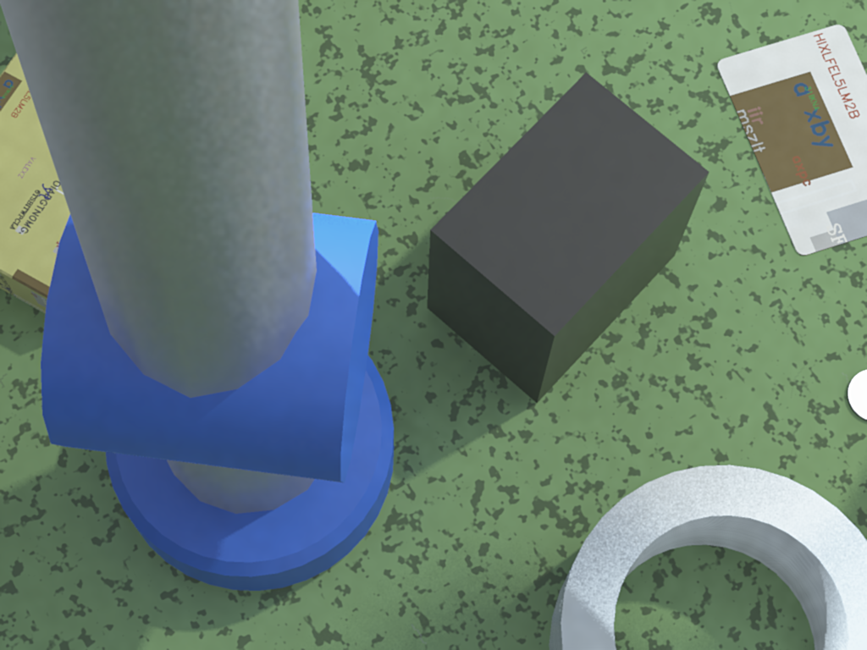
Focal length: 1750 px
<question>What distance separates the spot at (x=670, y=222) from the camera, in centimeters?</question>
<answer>59.2</answer>
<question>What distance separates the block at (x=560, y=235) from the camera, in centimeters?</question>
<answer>57.4</answer>
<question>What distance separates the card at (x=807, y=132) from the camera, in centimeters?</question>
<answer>67.3</answer>
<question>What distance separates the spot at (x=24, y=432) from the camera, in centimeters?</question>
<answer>63.0</answer>
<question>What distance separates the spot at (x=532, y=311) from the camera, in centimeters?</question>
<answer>56.5</answer>
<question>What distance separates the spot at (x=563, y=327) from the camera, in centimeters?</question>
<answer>56.4</answer>
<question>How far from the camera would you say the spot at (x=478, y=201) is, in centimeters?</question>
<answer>57.8</answer>
